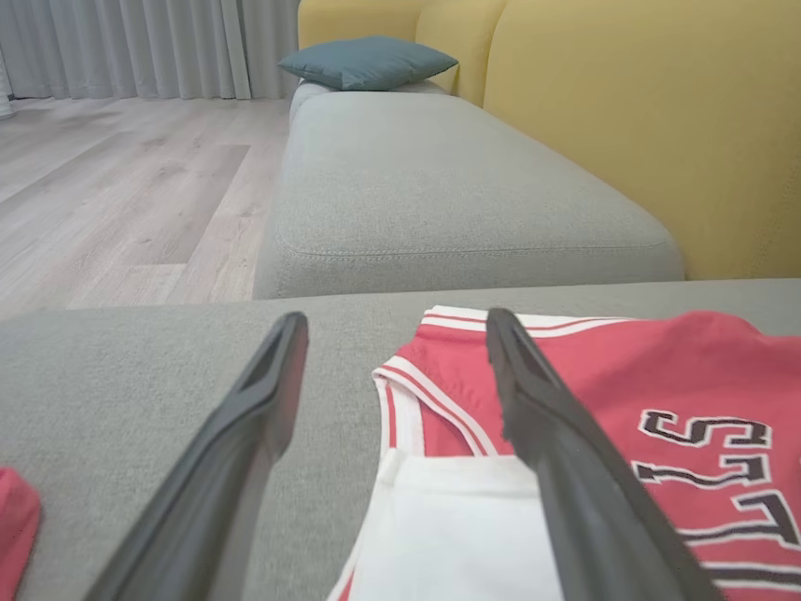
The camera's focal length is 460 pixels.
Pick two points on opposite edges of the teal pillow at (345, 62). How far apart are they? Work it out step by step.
True size ≈ 65.2 cm
Opposite edges: (279, 62), (456, 62)
Size in pixels = 456 − 279 = 177 px
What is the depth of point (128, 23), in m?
3.05
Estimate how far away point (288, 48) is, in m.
3.29
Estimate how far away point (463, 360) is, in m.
0.29
